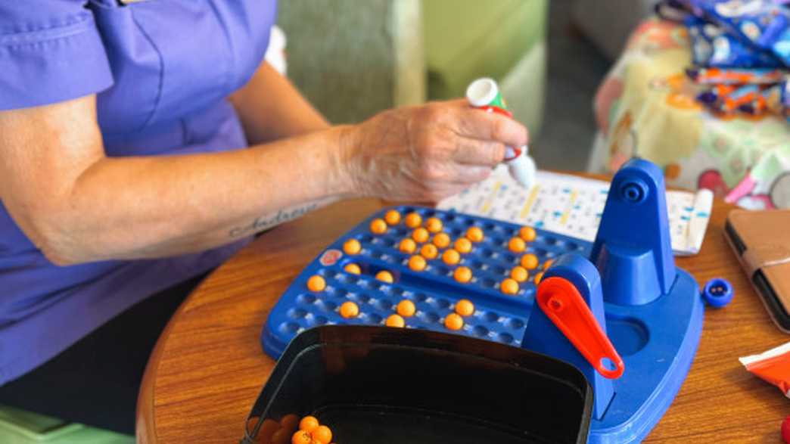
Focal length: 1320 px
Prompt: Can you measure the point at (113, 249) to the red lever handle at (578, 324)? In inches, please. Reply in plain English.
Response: The straight-line distance between the point at (113, 249) and the red lever handle at (578, 324) is 13.9in.

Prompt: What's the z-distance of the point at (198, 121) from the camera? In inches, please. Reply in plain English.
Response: From where the picture was taken, the point at (198, 121) is about 41.4in away.

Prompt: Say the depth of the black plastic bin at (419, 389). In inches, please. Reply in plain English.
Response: The camera depth at the black plastic bin at (419, 389) is 30.9in.

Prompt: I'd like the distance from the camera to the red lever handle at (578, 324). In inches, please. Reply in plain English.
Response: The depth of the red lever handle at (578, 324) is 29.4in.

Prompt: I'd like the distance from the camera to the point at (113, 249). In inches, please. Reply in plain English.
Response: The camera is separated from the point at (113, 249) by 36.4in.

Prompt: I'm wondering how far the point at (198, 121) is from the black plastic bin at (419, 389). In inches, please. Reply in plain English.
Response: The vector from the black plastic bin at (419, 389) to the point at (198, 121) has a length of 14.3in.

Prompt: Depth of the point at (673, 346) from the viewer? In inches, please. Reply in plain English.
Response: The point at (673, 346) lies at roughly 31.7in from the camera.

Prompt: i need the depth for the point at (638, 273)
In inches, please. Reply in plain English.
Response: As far as I can tell, the point at (638, 273) is 32.7in from the camera.

